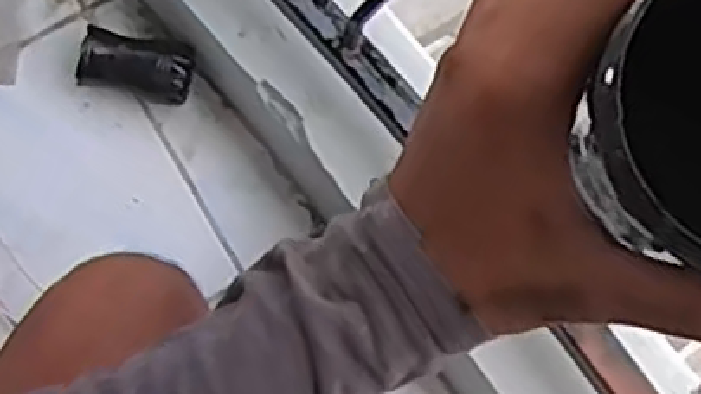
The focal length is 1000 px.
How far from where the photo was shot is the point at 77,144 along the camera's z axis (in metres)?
0.918

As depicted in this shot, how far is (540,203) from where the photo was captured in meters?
0.302

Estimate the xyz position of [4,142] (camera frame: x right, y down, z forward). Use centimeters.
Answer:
(-32.6, -5.0, 90.8)

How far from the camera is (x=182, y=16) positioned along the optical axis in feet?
2.946

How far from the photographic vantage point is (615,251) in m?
0.296

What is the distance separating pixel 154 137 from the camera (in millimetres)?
921

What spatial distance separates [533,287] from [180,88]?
64.3cm

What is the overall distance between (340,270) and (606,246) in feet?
0.277

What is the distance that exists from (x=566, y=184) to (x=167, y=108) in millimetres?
660

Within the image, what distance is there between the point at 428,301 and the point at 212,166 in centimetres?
63.9

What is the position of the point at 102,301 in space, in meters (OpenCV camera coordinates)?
(-0.103, 0.044, 0.411)

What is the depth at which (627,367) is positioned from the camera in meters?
0.755

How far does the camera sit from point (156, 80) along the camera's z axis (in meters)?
0.894

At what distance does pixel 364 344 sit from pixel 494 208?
0.060 meters

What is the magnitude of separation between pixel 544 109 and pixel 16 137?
717 millimetres

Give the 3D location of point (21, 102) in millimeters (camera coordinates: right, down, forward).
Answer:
(-310, -88, 908)

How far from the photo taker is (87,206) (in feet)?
3.022

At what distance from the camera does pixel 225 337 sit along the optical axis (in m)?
0.336
